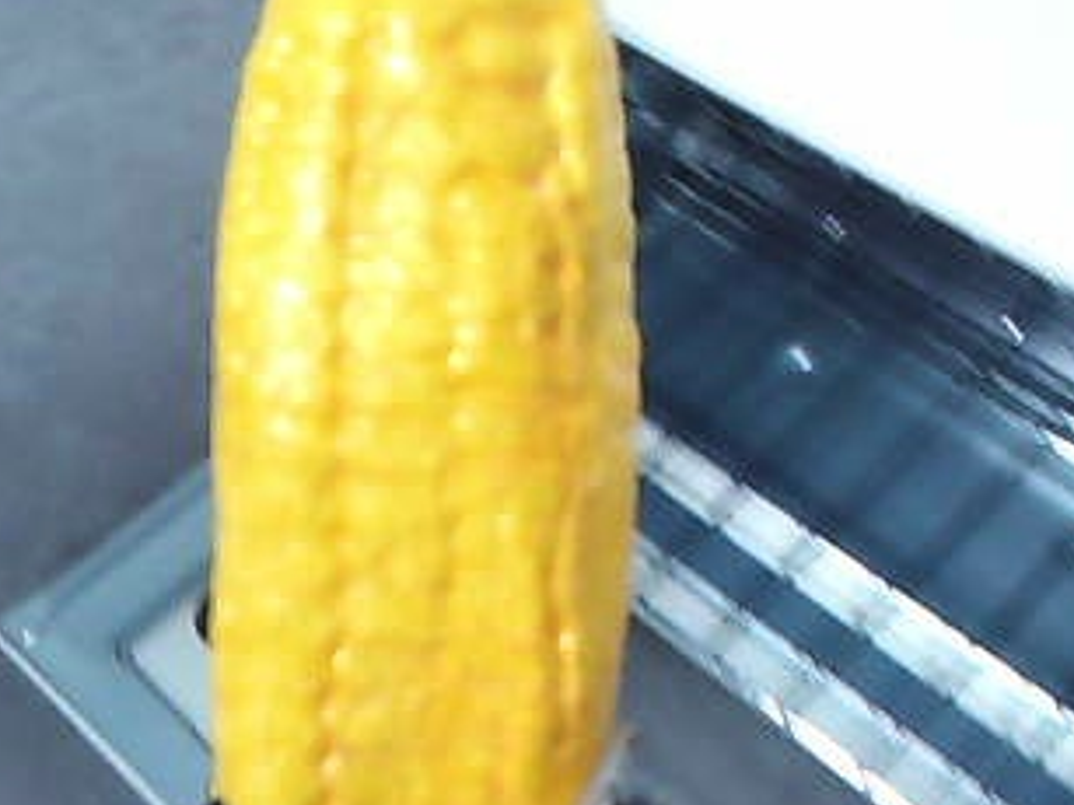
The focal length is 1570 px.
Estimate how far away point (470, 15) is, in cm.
10.8
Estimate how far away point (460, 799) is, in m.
0.113
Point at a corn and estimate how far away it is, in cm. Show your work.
Position in the image: (421, 579)
Edges: (211, 608), (627, 616)
Size in the image = √((627 − 211)² + (616 − 608)²) = 416 px
Actual size ≈ 3.1 cm
Distance from the camera = focal length × actual size ÷ size in the image = 1570 × 3.1 ÷ 416 = 11.7 cm
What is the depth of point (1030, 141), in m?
0.290
